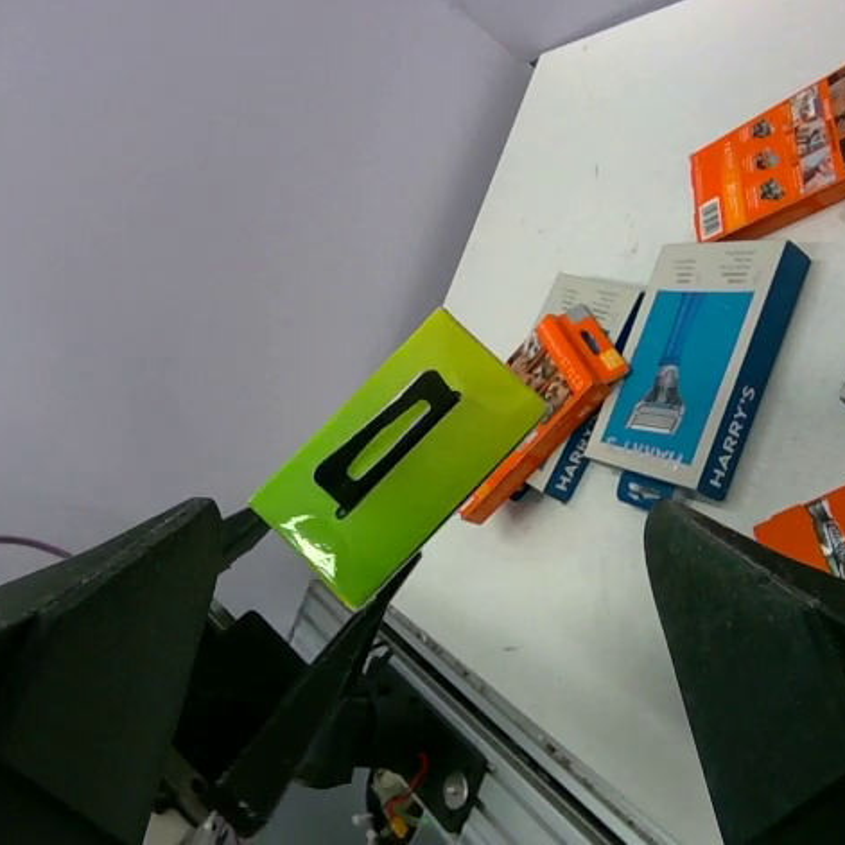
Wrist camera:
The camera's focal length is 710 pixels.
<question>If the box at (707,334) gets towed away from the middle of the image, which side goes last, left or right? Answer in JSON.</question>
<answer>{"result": "left"}</answer>
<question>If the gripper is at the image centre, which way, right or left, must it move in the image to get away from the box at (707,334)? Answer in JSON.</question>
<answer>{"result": "left"}</answer>
